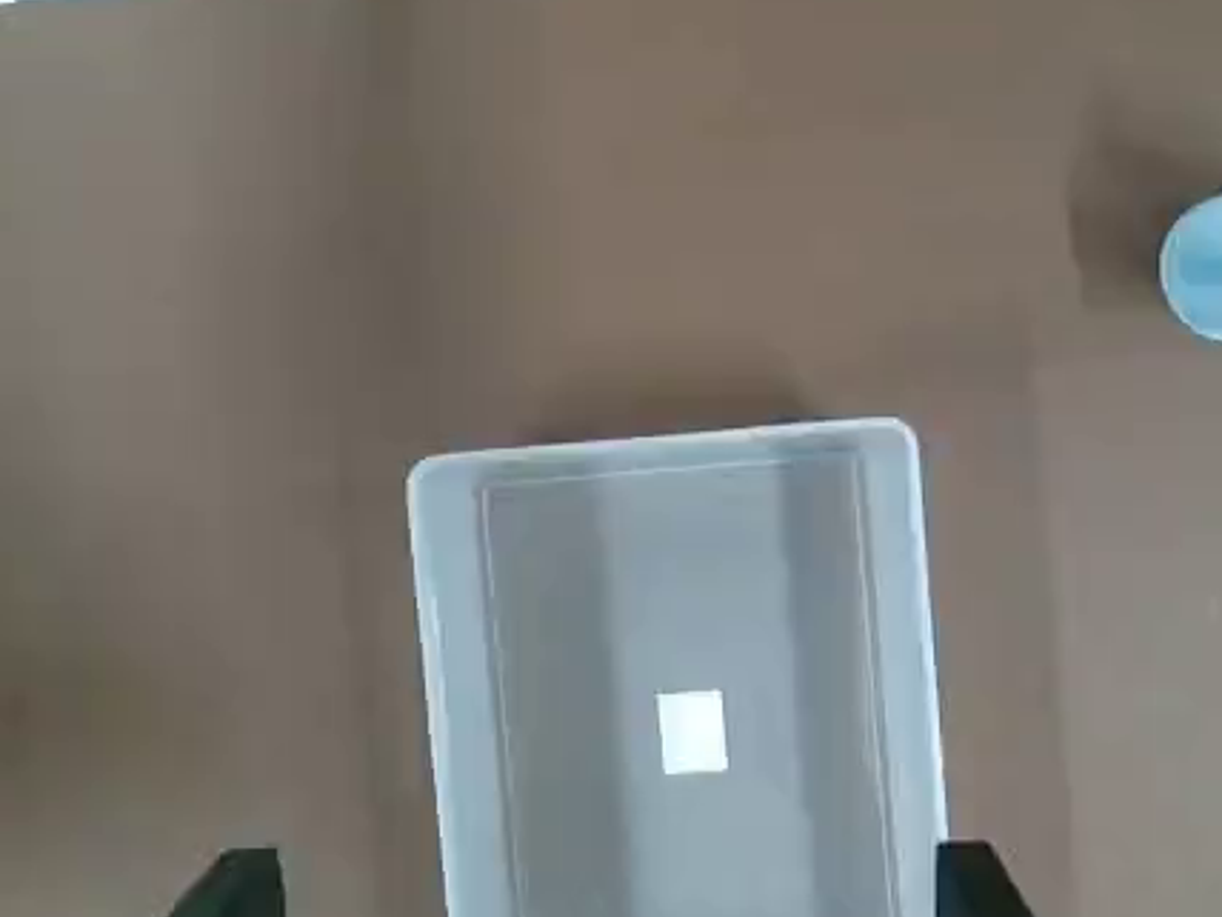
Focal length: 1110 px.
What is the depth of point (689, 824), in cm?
61.1
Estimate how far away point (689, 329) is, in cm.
60.7
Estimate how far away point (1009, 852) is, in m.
0.605
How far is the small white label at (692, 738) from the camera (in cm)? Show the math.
Actual size ≈ 4.6 cm
Opposite edges: (689, 691), (695, 773)
Size in pixels = √((695 − 689)² + (773 − 691)²) = 82 px
Depth = focal length × actual size ÷ size in pixels = 1110 × 4.6 ÷ 82 = 62.3 cm
